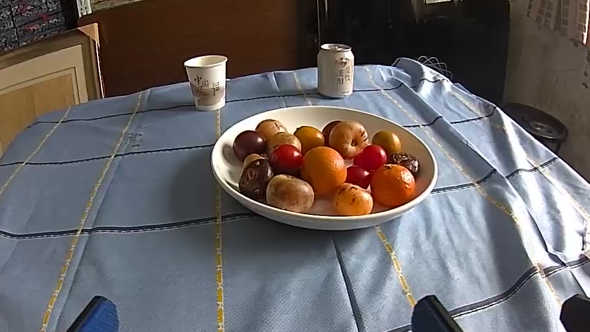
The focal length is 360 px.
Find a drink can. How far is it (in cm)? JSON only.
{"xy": [335, 71], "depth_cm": 59.8}
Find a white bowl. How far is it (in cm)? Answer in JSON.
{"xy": [424, 156], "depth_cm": 39.8}
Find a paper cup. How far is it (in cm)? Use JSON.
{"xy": [205, 83], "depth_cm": 57.6}
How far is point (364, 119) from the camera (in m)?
0.487
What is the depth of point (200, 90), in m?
0.587
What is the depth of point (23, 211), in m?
0.388
